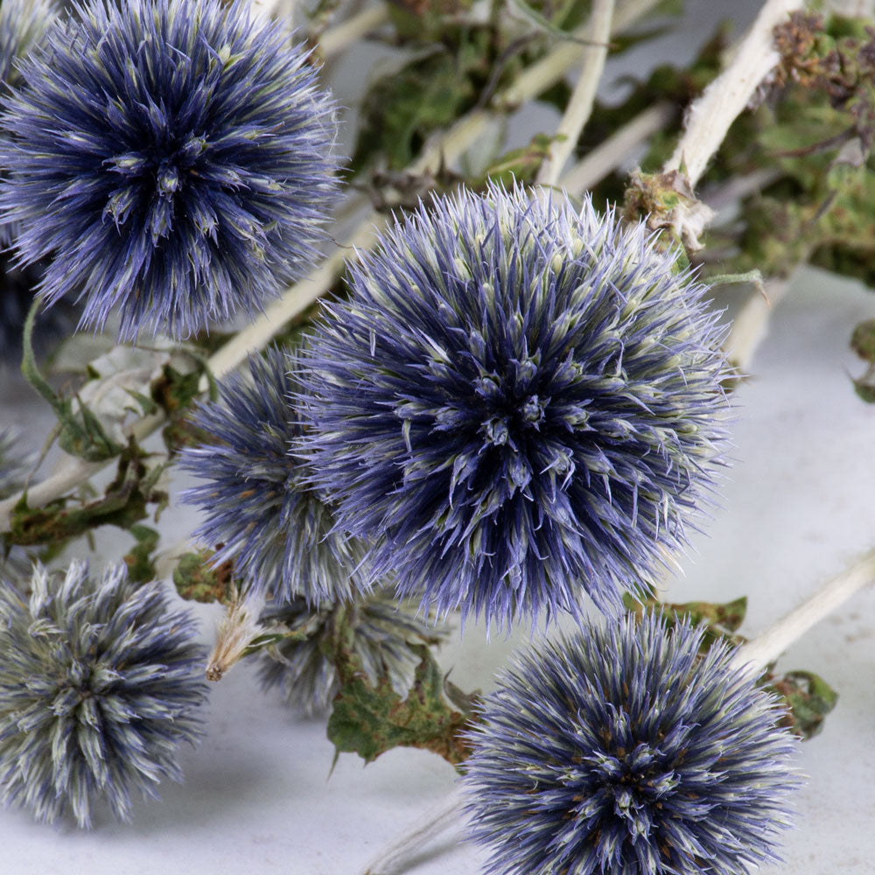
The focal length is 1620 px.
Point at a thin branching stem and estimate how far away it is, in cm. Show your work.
Position in the image: (616, 149)
Edges: (564, 189), (671, 105)
Span in the image = sqrt((671 - 564)**2 + (189 - 105)**2) = 136 px
True span ~ 2.0 cm
Depth = focal length * true span / span in the image = 1620 * 2.0 / 136 = 23.8 cm
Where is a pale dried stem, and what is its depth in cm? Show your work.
Position in the image: (288, 306)
Edges: (200, 387), (379, 222)
Span in the image = sqrt((379 - 200)**2 + (387 - 222)**2) = 243 px
True span ~ 3.1 cm
Depth = focal length * true span / span in the image = 1620 * 3.1 / 243 = 20.7 cm
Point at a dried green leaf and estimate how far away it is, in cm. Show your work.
Position in the image: (395, 714)
Edges: (339, 693), (465, 726)
Span in the image = sqrt((465 - 339)**2 + (726 - 693)**2) = 130 px
True span ~ 1.4 cm
Depth = focal length * true span / span in the image = 1620 * 1.4 / 130 = 17.4 cm
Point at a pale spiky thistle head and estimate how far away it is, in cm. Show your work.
Position in the image: (267, 493)
Edges: (227, 377), (309, 603)
Span in the image = sqrt((309 - 227)**2 + (603 - 377)**2) = 240 px
True span ~ 2.6 cm
Depth = focal length * true span / span in the image = 1620 * 2.6 / 240 = 17.6 cm
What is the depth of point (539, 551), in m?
0.16
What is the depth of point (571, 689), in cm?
16.5
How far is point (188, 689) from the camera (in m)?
0.18
